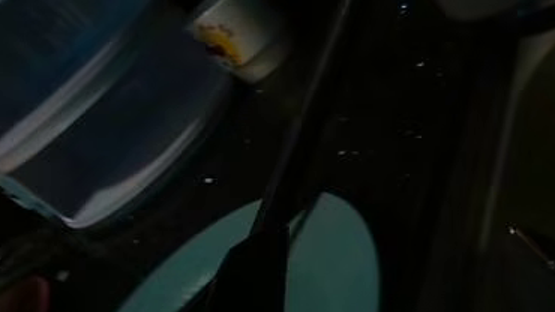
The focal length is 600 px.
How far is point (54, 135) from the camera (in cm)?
51.8
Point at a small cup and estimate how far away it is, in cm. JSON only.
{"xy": [240, 27], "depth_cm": 54.4}
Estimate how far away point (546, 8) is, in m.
0.383
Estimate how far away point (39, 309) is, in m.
0.468
